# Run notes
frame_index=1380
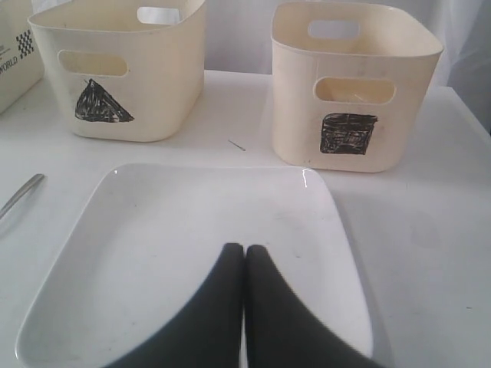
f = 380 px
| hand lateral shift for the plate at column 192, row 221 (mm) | 51 to the left |
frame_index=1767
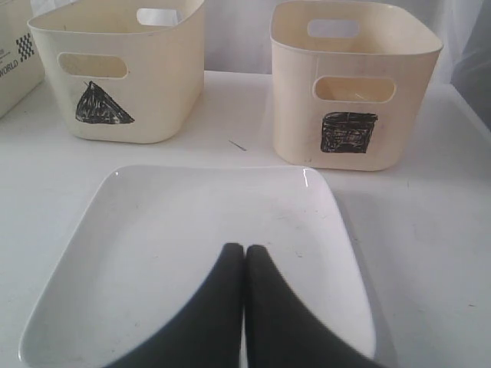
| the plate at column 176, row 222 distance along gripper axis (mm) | 248 |
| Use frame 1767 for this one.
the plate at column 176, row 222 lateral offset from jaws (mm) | 67 to the left |
